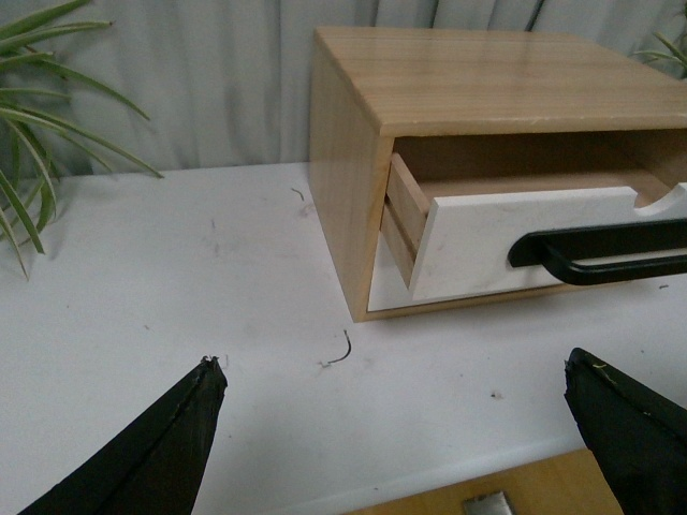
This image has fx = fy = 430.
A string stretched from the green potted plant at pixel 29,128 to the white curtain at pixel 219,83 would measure 8.4 inches.
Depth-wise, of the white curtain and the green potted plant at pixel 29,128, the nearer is the green potted plant.
